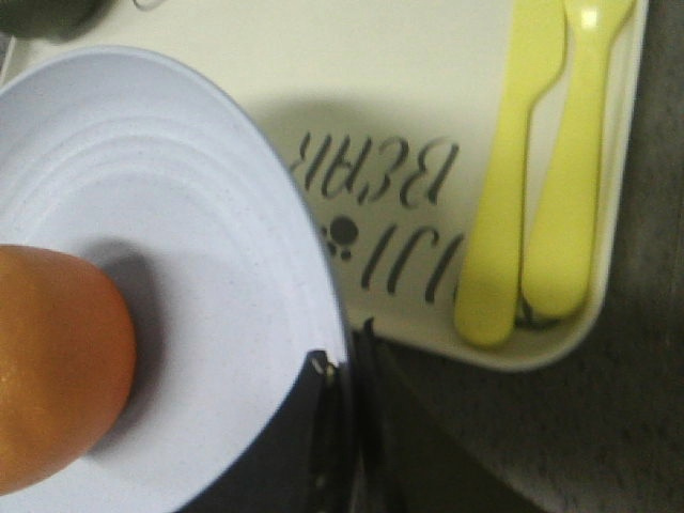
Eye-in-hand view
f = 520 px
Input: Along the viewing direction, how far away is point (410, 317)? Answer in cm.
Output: The camera is 21.3 centimeters from point (410, 317).
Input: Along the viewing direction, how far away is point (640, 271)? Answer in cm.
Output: The camera is 18.7 centimeters from point (640, 271).
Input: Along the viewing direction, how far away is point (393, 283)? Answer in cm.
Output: The camera is 22.0 centimeters from point (393, 283).
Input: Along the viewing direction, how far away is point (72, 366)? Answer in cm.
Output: The camera is 14.4 centimeters from point (72, 366).
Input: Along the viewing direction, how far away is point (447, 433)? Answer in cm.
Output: The camera is 7.9 centimeters from point (447, 433).
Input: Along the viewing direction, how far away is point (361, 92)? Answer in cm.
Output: The camera is 25.1 centimeters from point (361, 92).
